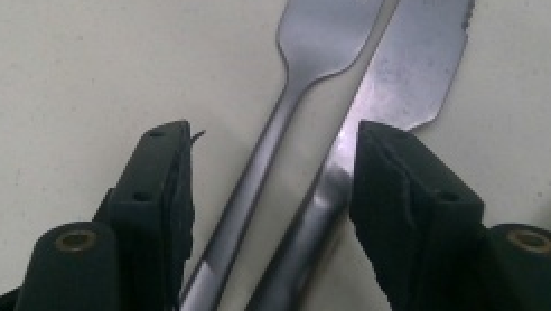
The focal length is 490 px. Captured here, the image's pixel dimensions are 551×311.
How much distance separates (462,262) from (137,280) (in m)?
0.049

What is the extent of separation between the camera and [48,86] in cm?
12.7

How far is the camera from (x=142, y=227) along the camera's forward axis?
7.2 cm

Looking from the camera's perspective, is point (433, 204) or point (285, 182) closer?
point (433, 204)

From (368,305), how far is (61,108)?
0.303 ft

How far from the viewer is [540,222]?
4.79 inches

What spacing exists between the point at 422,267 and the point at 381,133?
29 millimetres

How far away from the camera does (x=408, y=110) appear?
125mm

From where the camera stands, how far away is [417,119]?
0.124m

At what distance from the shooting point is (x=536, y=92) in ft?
0.424

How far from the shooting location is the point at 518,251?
6.9cm

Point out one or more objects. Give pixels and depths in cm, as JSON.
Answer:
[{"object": "knife", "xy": [419, 25], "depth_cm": 13.0}, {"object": "steel fork", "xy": [316, 34], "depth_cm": 13.1}]

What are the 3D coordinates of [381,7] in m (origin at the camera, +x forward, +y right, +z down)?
(0.133, 0.028, -0.040)

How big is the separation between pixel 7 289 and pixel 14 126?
42 millimetres

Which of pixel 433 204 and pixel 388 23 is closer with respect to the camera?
pixel 433 204

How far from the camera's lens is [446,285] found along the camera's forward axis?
7.6 centimetres

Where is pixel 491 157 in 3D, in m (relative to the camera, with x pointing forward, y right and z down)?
(0.125, 0.053, 0.001)

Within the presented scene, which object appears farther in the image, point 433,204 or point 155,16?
point 155,16
